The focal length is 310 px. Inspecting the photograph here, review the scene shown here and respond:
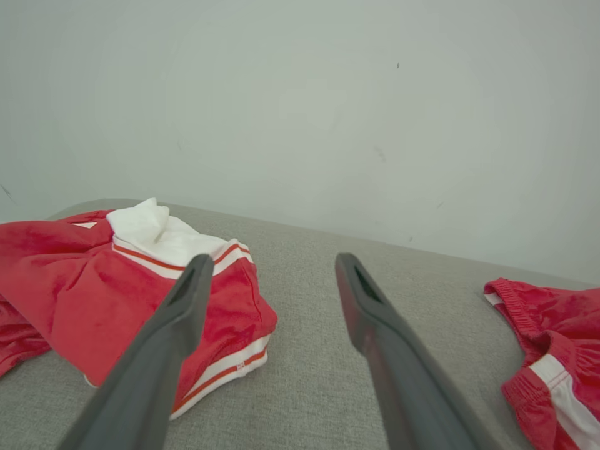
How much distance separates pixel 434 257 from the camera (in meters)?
0.446

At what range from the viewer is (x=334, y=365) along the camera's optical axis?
0.739ft

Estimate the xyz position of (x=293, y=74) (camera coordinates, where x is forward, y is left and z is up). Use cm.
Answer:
(60.3, 1.3, 29.2)

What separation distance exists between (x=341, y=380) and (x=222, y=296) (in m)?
0.104

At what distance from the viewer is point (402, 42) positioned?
1.930 feet

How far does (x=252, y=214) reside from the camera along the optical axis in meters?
0.714

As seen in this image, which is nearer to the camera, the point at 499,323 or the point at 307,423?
the point at 307,423

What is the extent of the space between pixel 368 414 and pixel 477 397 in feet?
0.300

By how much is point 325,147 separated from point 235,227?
334 mm

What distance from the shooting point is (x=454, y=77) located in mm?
612

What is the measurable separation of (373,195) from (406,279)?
0.363 metres

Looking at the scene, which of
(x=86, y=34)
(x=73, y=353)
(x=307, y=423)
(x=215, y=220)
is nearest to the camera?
(x=73, y=353)

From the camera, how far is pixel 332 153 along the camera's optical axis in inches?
26.10

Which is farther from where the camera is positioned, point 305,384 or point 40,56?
point 40,56

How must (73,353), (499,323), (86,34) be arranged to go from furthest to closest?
1. (86,34)
2. (499,323)
3. (73,353)

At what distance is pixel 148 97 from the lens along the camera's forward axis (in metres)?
0.612

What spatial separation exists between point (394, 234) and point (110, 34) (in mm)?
732

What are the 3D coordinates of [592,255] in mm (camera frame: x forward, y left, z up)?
(763, -690, -72)

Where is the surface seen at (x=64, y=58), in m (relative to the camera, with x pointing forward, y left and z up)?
(0.578, 0.483, 0.345)

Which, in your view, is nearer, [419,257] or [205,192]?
[419,257]

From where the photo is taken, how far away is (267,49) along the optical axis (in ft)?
1.921

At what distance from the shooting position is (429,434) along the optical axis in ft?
0.174

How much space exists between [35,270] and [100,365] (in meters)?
0.090
